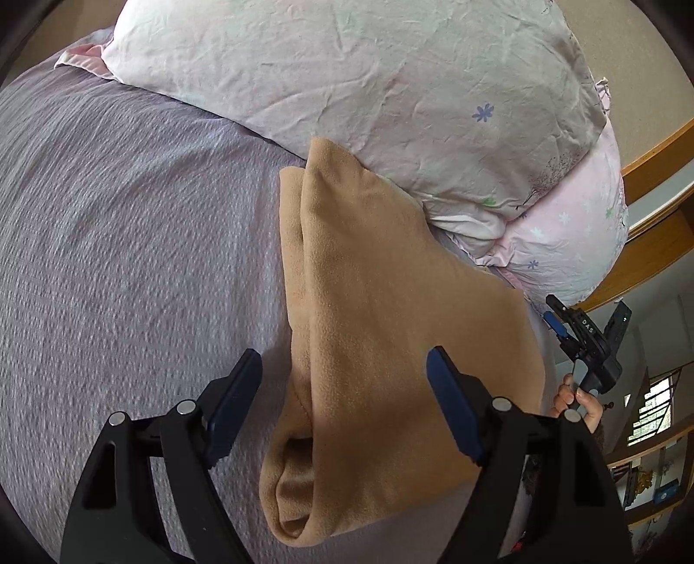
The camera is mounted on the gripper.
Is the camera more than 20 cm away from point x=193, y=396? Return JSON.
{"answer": false}
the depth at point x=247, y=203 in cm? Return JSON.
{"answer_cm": 14.8}
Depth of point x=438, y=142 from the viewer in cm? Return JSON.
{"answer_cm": 17.5}
